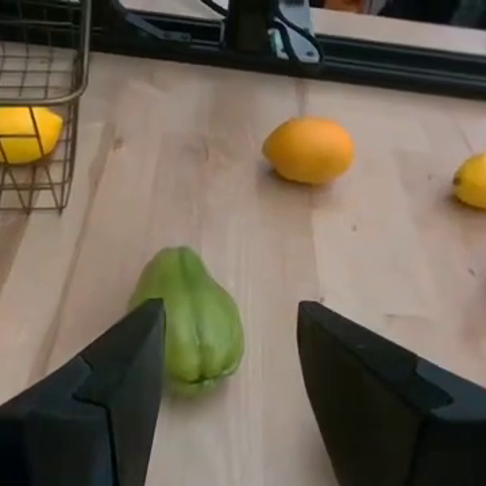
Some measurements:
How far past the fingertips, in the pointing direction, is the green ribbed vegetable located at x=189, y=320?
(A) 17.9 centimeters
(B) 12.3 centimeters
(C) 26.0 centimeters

(B) 12.3 centimeters

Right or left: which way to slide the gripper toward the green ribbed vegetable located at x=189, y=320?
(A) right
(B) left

(B) left

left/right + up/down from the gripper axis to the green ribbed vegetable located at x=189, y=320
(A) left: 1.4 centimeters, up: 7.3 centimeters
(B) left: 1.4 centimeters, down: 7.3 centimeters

(B) left: 1.4 centimeters, down: 7.3 centimeters

